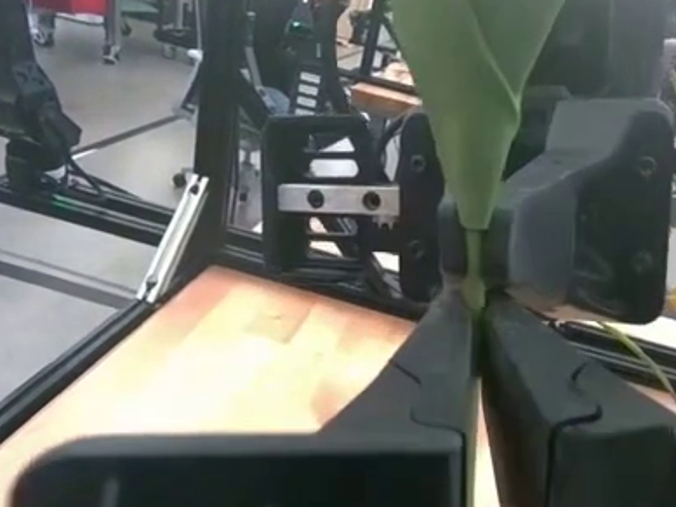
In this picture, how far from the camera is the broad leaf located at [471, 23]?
about 8.5cm

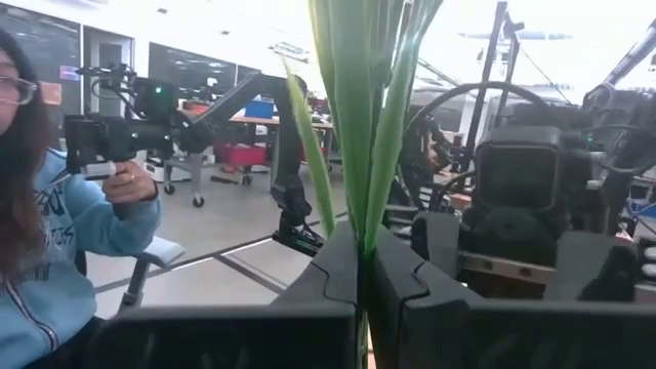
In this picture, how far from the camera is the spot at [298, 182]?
about 83.4cm

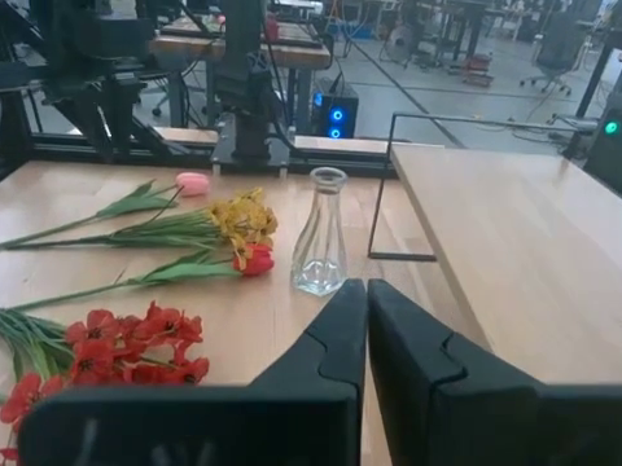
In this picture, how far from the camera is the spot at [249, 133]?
about 67.5cm

